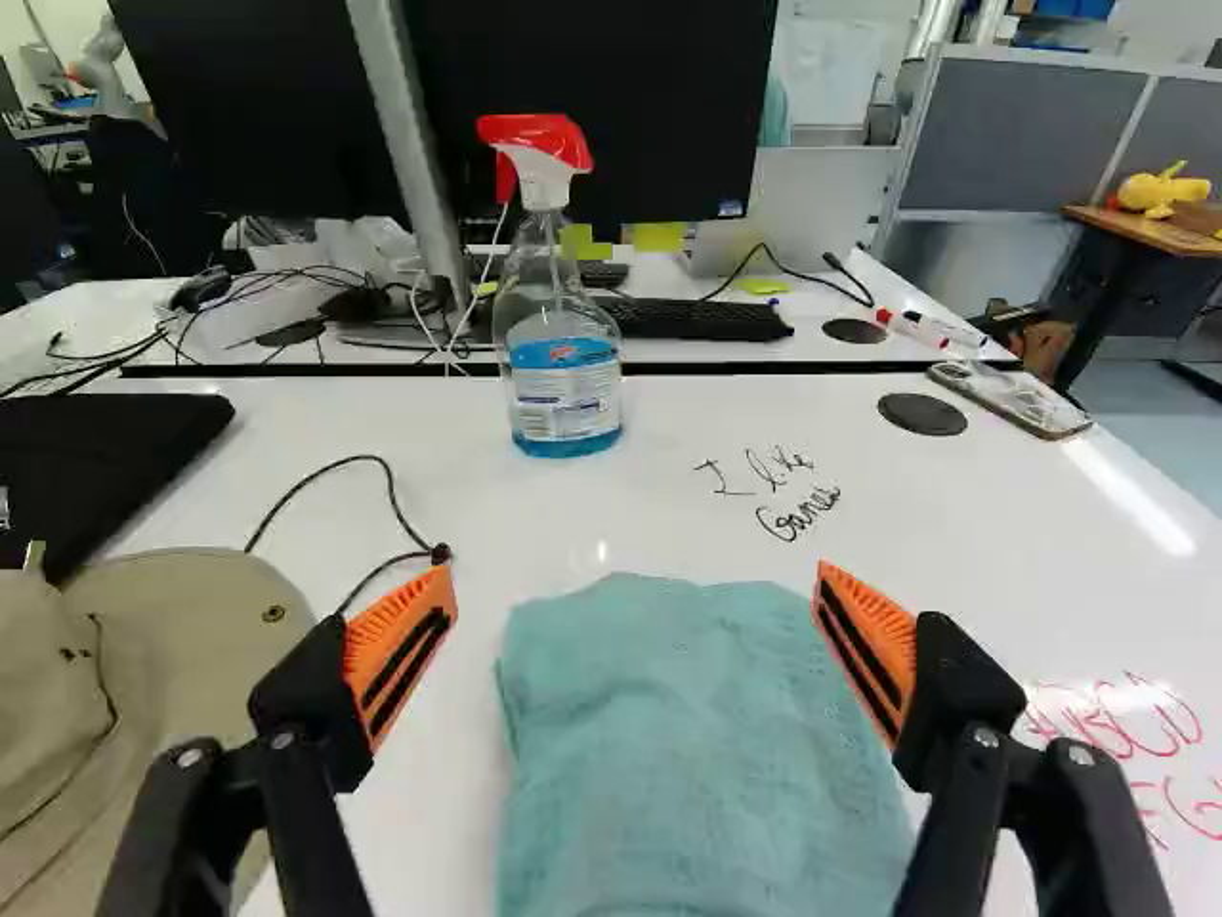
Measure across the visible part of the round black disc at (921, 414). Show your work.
True size ≈ 8.9 cm
Edge pixels: (881, 414), (961, 414)
Apparent size = 961 - 881 = 80 px
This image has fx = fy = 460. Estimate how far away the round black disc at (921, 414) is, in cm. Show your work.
Depth = focal length × true size / apparent size = 460 × 8.9 / 80 = 51.2 cm
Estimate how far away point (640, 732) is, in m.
0.213
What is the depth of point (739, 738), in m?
0.218
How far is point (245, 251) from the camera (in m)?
0.605
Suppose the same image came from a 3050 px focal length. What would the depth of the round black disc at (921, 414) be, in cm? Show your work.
Depth = focal length × true size / apparent size = 3050 × 8.9 / 80 = 339.3 cm
